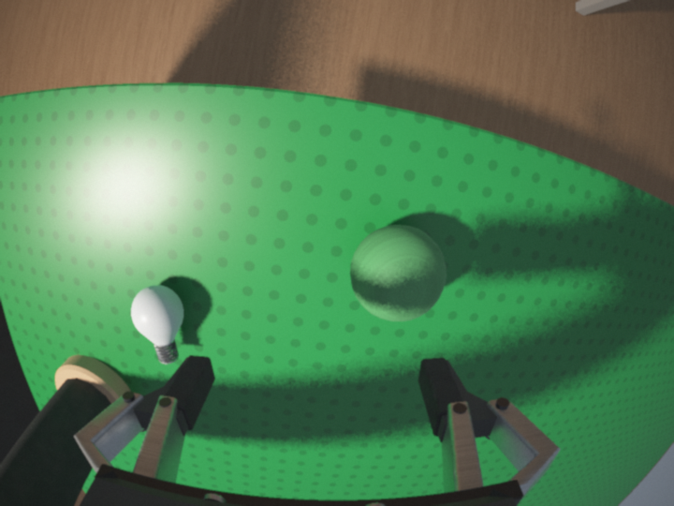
The distance from the surface at <534, 401> to the bulb at <159, 319> is 343 mm.
Measured from the camera, the ball at <398, 273> is 170 mm away.
Looking at the surface at <163, 162> and the surface at <252, 51>, the one further back is the surface at <252, 51>.
